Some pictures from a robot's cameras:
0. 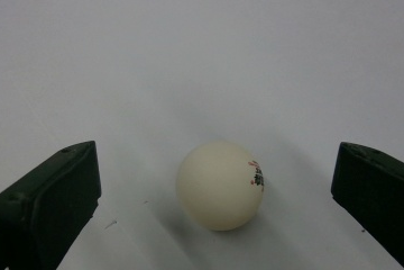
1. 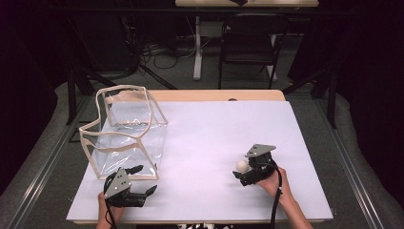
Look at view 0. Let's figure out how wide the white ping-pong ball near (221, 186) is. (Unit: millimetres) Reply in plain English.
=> I'd say 36 mm.
